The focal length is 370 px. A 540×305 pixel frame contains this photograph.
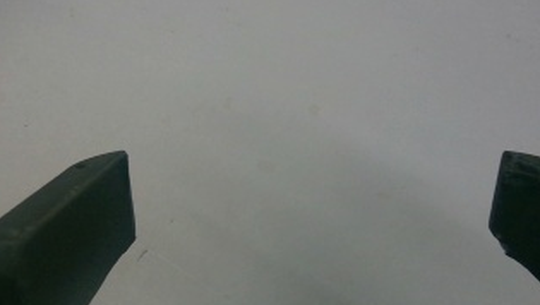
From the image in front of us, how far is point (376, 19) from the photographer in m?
0.227

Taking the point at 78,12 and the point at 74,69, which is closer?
the point at 74,69

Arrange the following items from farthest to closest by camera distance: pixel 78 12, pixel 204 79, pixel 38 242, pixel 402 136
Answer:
pixel 78 12
pixel 204 79
pixel 402 136
pixel 38 242

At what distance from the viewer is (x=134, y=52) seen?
22.0 centimetres

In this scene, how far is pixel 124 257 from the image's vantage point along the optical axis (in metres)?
0.162

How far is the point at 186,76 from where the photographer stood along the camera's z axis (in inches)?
8.25

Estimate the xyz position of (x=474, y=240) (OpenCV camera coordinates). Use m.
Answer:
(0.089, 0.038, 0.161)

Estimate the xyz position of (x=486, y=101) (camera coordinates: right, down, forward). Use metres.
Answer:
(0.116, -0.027, 0.196)

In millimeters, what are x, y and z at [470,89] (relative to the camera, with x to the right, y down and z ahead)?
(110, -34, 200)

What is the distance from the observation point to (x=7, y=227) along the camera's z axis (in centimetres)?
6.3

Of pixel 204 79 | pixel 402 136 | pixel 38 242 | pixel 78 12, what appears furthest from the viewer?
pixel 78 12

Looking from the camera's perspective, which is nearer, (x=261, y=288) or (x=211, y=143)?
(x=261, y=288)

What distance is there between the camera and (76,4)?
0.793 feet

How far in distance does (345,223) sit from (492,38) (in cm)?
15.0

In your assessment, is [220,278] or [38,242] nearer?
[38,242]

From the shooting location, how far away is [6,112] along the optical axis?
0.201 m

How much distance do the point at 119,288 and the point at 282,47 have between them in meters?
0.151

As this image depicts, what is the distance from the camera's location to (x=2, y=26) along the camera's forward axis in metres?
0.233

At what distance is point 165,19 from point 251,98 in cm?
8.4

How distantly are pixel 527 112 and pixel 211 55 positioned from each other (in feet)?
0.574

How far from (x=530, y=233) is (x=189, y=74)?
0.581 feet

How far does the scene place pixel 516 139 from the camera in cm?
18.5

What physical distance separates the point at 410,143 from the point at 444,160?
0.059 feet
